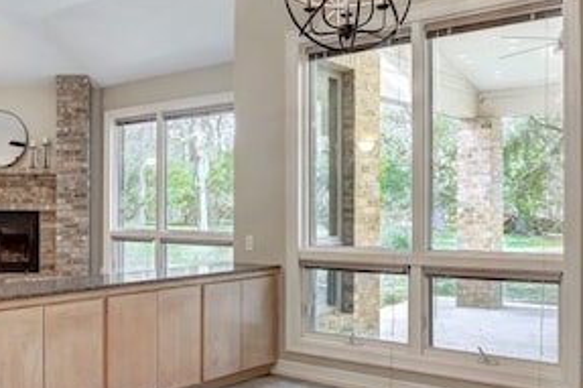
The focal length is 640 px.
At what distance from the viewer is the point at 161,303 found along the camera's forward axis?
4.02m

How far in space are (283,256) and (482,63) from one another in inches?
77.9

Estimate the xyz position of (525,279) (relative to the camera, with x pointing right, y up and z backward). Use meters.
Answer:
(1.41, -0.52, -3.93)

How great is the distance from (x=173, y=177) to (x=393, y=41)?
4.37 metres

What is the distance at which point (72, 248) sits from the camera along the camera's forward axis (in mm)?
8516

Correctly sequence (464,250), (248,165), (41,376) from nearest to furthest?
(41,376) < (464,250) < (248,165)

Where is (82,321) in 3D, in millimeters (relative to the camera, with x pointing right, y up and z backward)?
(-1181, -723, -3544)

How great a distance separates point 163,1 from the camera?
21.7ft

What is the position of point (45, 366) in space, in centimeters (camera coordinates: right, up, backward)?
(-132, -93, -336)

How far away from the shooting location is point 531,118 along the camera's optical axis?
13.2ft

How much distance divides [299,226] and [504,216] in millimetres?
1500

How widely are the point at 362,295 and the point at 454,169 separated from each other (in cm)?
111

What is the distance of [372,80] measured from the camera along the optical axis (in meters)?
4.74

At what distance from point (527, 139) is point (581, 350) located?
129 cm

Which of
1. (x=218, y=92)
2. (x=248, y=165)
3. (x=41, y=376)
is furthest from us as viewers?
(x=218, y=92)

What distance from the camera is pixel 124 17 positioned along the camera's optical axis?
7.05m

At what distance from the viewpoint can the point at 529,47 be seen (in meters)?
4.03

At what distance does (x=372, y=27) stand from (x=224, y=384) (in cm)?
273

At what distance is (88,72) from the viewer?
27.9 feet

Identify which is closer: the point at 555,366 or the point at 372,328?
the point at 555,366

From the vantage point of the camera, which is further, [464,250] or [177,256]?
[177,256]

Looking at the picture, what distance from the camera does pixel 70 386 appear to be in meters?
3.48
